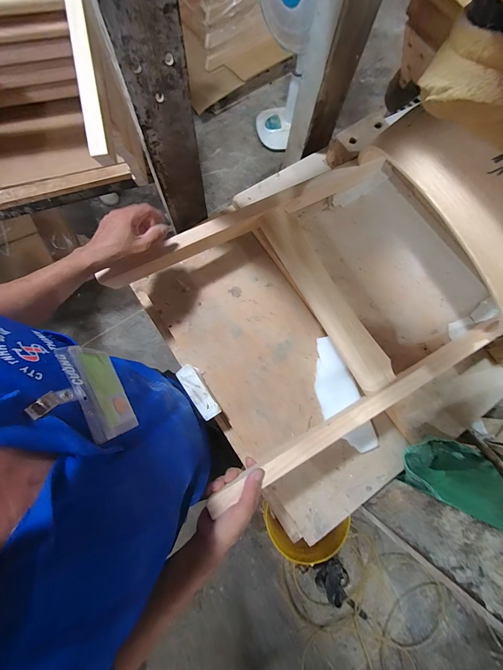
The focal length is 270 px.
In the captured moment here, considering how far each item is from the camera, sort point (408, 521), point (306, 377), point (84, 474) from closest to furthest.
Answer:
point (84, 474) < point (408, 521) < point (306, 377)

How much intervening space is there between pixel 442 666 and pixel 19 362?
6.725 ft

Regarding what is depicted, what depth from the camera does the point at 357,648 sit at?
1.198 meters

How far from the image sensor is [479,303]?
66.7 centimetres

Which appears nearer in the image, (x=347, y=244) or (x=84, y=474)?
(x=84, y=474)

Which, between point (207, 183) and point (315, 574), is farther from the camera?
point (207, 183)

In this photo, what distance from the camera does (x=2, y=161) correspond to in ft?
2.597

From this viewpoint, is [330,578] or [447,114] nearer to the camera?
[447,114]

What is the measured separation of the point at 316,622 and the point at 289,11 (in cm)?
273.1

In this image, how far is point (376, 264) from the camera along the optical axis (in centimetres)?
67.5

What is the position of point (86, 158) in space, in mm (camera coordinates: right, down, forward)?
(-491, -526, 812)

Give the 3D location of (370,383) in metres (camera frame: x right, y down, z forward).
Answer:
(0.236, 0.097, 0.543)

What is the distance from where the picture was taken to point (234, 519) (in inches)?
16.77

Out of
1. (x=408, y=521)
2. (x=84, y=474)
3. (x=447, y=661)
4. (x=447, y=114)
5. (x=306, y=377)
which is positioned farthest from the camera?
(x=447, y=661)

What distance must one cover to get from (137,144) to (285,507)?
0.980 m

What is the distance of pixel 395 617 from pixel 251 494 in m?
1.495

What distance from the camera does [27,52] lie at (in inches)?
27.28

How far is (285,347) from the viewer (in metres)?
0.646

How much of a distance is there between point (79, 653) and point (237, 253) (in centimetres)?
66.2

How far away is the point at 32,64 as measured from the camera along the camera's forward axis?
2.385ft

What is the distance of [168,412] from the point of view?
1.417 ft

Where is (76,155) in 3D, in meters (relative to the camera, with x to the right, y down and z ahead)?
(-0.520, -0.534, 0.814)

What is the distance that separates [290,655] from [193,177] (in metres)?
1.878
